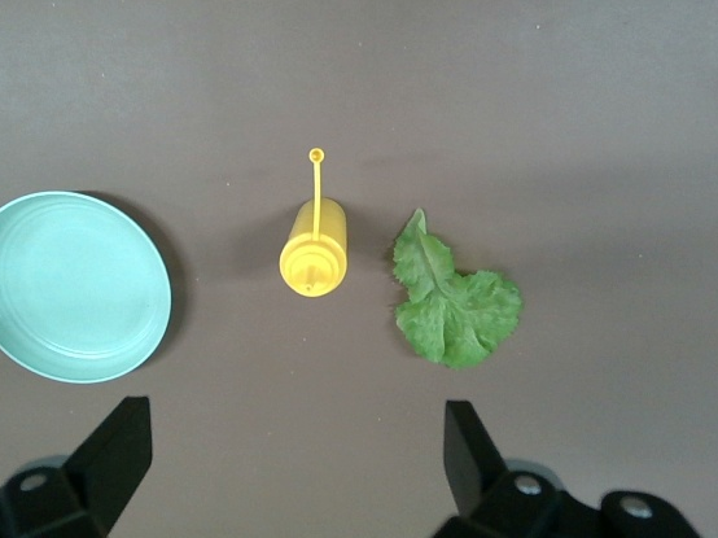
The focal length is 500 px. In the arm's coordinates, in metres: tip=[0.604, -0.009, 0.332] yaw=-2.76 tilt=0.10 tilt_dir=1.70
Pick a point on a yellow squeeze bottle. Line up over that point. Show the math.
Yellow squeeze bottle: at (312, 258)
Going straight down, the gripper lands at: (322, 262)
Error right in the image: about -0.006 m
Error up in the image: about 0.003 m
Image right, in the arm's axes = (cos(yaw), sin(yaw)) = (cos(-2.76), sin(-2.76)) = (-0.928, -0.372)
Image up, in the arm's axes = (-sin(yaw), cos(yaw)) = (0.372, -0.928)
Move = error right * image right + error up * image up = -0.006 * (-0.928, -0.372) + 0.003 * (0.372, -0.928) = (0.007, -0.001) m
Goal = tip + move = (0.604, -0.009) + (0.007, -0.001) = (0.611, -0.010) m
Distance to move = sqrt(0.007^2 + (-0.001)^2) = 0.007 m
Already lined up (within 0.02 m)? 0.007 < 0.02, so yes
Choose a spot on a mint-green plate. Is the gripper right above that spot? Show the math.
Mint-green plate: at (70, 285)
Going straight down, the gripper lands at: (322, 262)
Error right in the image: about -0.261 m
Error up in the image: about -0.065 m
Image right, in the arm's axes = (cos(yaw), sin(yaw)) = (cos(-2.76), sin(-2.76)) = (-0.928, -0.372)
Image up, in the arm's axes = (-sin(yaw), cos(yaw)) = (0.372, -0.928)
Move = error right * image right + error up * image up = -0.261 * (-0.928, -0.372) + (-0.065) * (0.372, -0.928) = (0.218, 0.157) m
Goal = tip + move = (0.604, -0.009) + (0.218, 0.157) = (0.822, 0.148) m
Distance to move = sqrt(0.218^2 + 0.157^2) = 0.269 m
Lined up (within 0.02 m)? 0.269 >= 0.02, so no
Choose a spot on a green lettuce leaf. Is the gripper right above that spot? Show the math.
Green lettuce leaf: at (454, 320)
Going straight down, the gripper lands at: (322, 262)
Error right in the image: about 0.124 m
Error up in the image: about -0.102 m
Image right, in the arm's axes = (cos(yaw), sin(yaw)) = (cos(-2.76), sin(-2.76)) = (-0.928, -0.372)
Image up, in the arm's axes = (-sin(yaw), cos(yaw)) = (0.372, -0.928)
Move = error right * image right + error up * image up = 0.124 * (-0.928, -0.372) + (-0.102) * (0.372, -0.928) = (-0.153, 0.049) m
Goal = tip + move = (0.604, -0.009) + (-0.153, 0.049) = (0.451, 0.040) m
Distance to move = sqrt((-0.153)^2 + 0.049^2) = 0.161 m
Lined up (within 0.02 m)? 0.161 >= 0.02, so no
